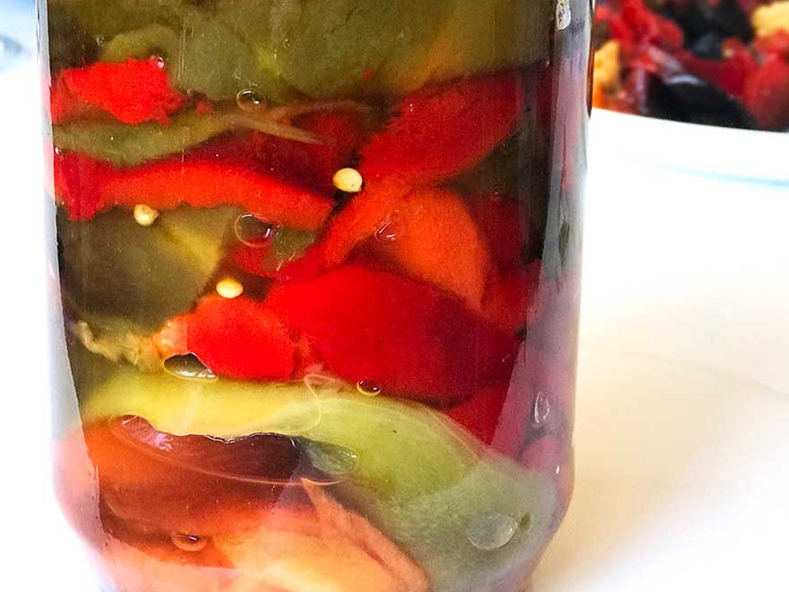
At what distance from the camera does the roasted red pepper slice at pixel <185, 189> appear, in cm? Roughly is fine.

35

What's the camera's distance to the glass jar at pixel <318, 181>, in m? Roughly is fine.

0.34

